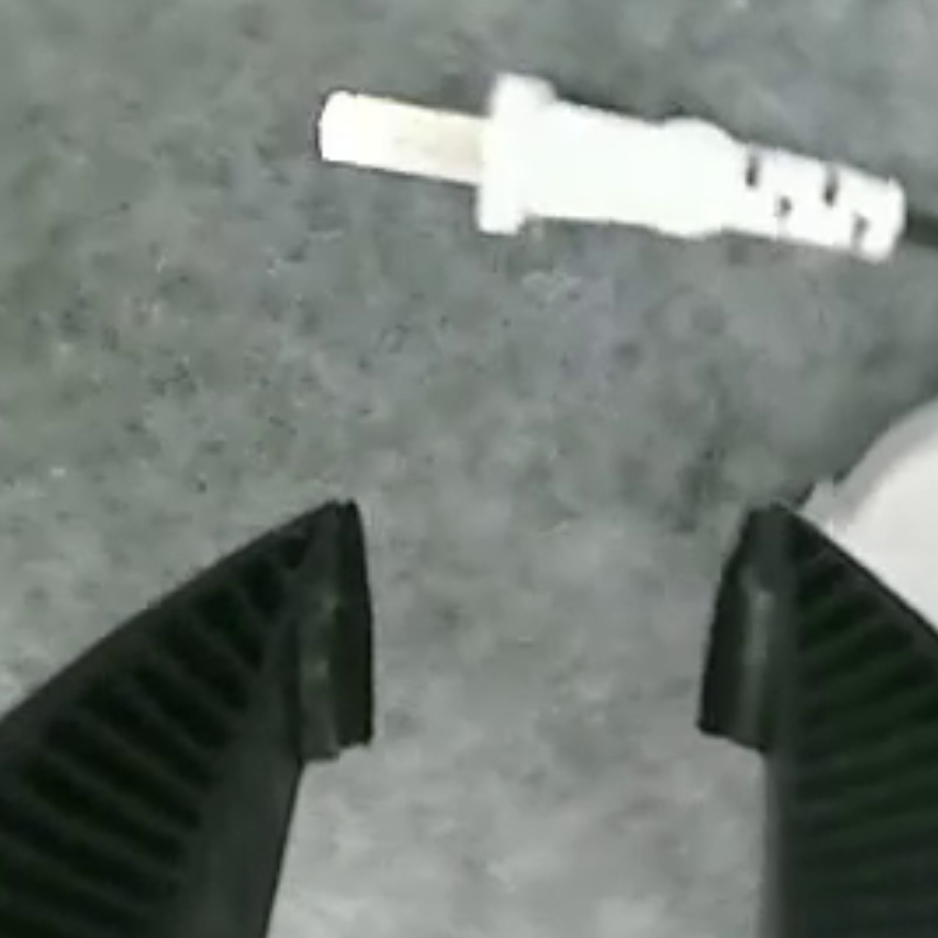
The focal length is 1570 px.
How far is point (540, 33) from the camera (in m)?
0.16
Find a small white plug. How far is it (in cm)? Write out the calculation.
Position in the image: (547, 159)
Edge pixels: (321, 141), (894, 183)
Size in pixels = sqrt((894 - 321)^2 + (183 - 141)^2) = 575 px
Real size ≈ 6.0 cm
Distance from the camera = focal length * real size / size in pixels = 1570 * 6.0 / 575 = 16.4 cm
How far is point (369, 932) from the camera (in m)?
0.22
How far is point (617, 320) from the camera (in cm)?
17.6
